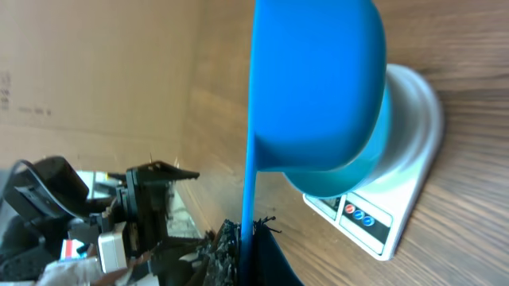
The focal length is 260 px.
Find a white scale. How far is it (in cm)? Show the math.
Location: (368, 214)
Opposite edges: (343, 233), (433, 93)
Size in the image = sqrt((433 - 343)^2 + (233 - 93)^2) = 166 px
True size: about 20.1 cm
Depth = focal length * true size / size in the image = 260 * 20.1 / 166 = 31.5 cm
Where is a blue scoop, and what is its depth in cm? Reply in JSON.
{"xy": [316, 79], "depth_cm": 8.9}
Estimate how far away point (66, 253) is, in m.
0.346
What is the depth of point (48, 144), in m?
0.840
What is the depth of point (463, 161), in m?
0.253
